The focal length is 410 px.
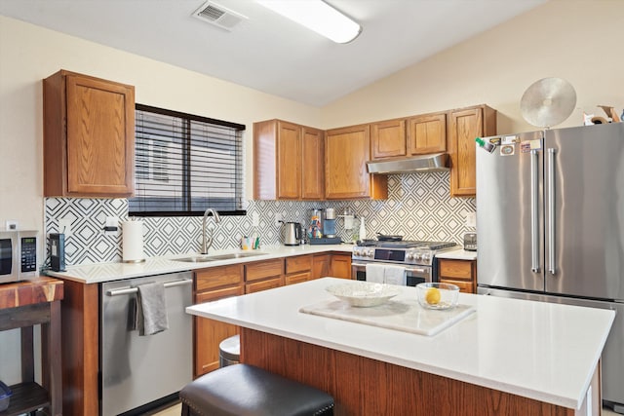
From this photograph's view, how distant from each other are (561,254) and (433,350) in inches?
86.4

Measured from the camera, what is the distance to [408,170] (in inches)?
158

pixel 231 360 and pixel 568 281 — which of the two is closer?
pixel 231 360

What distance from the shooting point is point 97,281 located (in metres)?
2.44

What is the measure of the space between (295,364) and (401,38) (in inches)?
126

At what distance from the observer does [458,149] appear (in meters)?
3.80

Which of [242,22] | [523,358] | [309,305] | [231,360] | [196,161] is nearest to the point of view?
[523,358]

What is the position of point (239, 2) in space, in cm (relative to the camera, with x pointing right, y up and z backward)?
(-52, 148, -297)

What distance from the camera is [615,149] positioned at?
2721 millimetres

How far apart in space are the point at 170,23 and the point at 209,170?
1392 mm

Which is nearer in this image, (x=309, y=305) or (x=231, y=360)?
(x=309, y=305)

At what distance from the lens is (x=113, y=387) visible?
8.34 ft

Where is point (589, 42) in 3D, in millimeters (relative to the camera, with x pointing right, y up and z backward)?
(2300, 1374, -3416)

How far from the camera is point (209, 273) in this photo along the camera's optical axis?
310 centimetres

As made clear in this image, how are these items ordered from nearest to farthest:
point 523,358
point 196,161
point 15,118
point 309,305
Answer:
1. point 523,358
2. point 309,305
3. point 15,118
4. point 196,161

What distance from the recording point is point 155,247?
3.45 m

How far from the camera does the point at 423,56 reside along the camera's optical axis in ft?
13.9

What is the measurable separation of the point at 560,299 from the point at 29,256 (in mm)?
3491

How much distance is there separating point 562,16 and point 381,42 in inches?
60.3

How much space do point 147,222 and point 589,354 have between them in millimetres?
3099

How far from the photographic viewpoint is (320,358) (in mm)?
1610

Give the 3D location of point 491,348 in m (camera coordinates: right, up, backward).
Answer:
(0.54, -0.42, -1.23)

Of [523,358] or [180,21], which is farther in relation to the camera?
[180,21]
